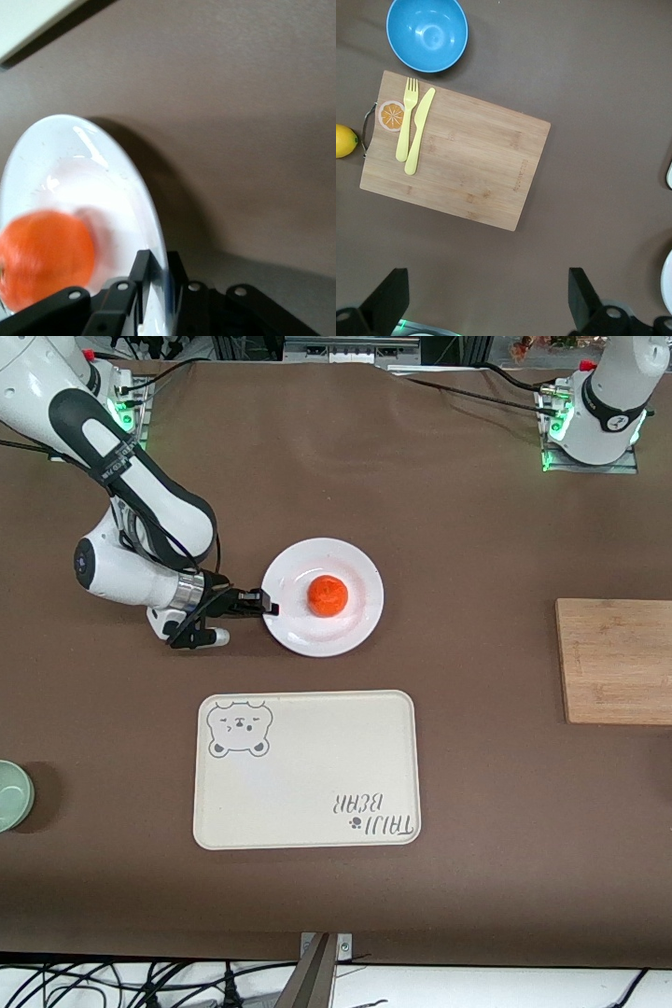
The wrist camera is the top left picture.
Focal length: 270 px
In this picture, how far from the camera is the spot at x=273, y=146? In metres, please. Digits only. 0.118
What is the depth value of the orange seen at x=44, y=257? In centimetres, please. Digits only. 19.1
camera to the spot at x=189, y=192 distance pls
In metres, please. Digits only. 0.161
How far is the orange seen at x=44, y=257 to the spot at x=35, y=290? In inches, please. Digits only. 0.8
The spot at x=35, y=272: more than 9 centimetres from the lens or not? Yes.
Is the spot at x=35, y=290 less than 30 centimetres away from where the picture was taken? Yes.
